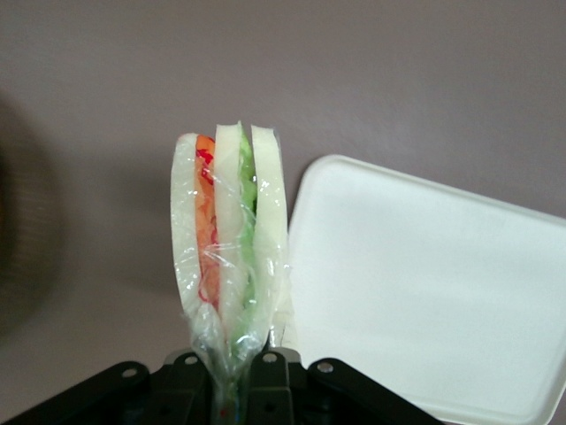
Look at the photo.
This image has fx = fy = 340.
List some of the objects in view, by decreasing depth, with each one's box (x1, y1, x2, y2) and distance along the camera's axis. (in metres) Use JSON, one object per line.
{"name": "white tray", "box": [290, 156, 566, 425], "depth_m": 0.390}
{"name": "brown round basket", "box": [0, 104, 63, 337], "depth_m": 0.335}

